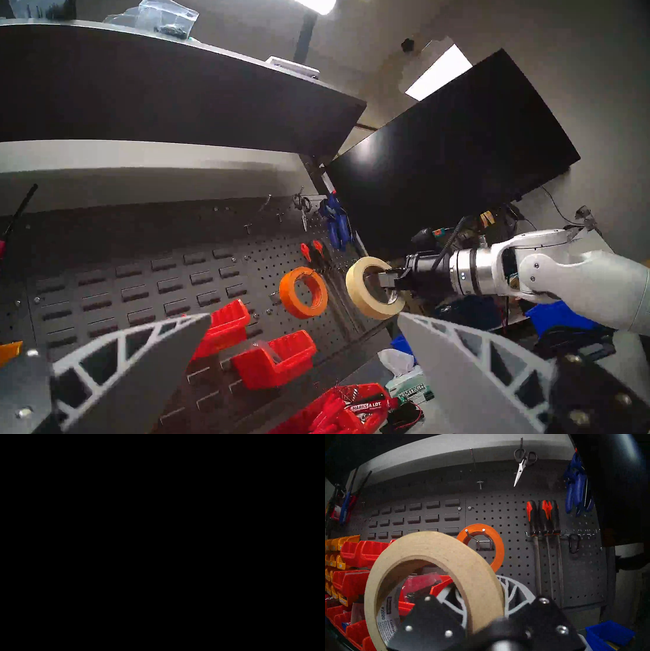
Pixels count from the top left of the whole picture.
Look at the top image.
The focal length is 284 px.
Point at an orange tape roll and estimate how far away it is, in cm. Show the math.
Position in the image: (286, 290)
Edge pixels: (296, 267), (309, 318)
Apparent span = sqrt((309 - 296)^2 + (318 - 267)^2) = 53 px
Actual span: about 11.8 cm
Distance from the camera = focal length * actual span / apparent span = 284 * 11.8 / 53 = 63.2 cm
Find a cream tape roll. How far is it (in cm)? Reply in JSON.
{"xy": [353, 286], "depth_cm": 48.5}
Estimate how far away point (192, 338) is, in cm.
9.6
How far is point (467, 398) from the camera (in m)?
0.071
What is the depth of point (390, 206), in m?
0.808
